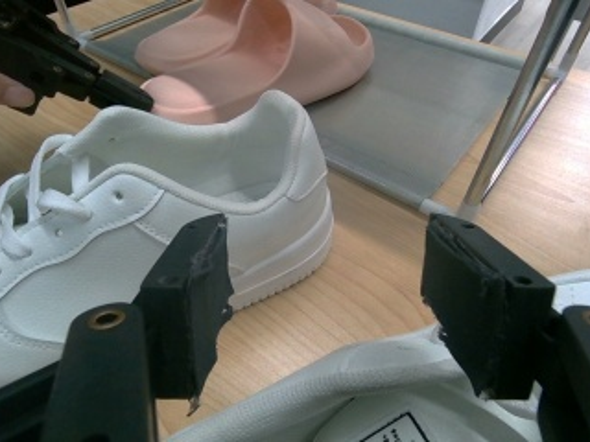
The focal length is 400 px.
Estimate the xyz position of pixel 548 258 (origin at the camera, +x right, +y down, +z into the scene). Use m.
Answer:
(0.167, 0.025, 0.264)

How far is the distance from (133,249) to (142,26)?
0.436 metres

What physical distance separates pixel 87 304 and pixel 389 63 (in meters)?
0.380

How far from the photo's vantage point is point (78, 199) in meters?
0.169

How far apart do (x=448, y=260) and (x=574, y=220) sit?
10.10 inches

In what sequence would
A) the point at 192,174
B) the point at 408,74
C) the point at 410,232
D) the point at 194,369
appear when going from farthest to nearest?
the point at 408,74 → the point at 410,232 → the point at 192,174 → the point at 194,369

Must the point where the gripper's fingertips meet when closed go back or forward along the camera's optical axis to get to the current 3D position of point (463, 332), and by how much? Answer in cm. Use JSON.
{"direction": "back", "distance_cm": 2.6}

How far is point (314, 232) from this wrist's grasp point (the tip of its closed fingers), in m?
0.121

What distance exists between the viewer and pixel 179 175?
239mm

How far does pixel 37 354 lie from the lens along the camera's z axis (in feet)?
0.581

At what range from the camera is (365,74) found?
41.6 centimetres

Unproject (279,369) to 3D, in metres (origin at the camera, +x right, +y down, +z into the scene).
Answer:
(-0.008, 0.080, 0.217)

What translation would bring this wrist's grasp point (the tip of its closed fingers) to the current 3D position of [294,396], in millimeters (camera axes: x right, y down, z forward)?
(-8, 47, 9)

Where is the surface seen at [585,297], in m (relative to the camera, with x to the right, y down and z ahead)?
(0.128, 0.034, 0.177)

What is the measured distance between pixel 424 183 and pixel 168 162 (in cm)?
18.9

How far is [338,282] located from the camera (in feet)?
0.828

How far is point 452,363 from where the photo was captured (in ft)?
0.347

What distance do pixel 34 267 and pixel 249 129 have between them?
130mm

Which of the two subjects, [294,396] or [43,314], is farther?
[43,314]

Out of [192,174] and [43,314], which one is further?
[192,174]

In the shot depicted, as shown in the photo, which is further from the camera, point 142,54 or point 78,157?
point 142,54

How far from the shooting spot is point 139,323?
6.9 centimetres

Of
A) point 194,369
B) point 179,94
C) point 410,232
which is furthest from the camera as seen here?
point 179,94

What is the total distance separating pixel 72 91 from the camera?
0.882ft

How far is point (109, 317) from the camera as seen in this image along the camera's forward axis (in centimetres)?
7.1

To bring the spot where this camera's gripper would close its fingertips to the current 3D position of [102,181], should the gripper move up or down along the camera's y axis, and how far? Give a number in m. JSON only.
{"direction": "up", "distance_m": 0.023}

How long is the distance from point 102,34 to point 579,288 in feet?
1.783
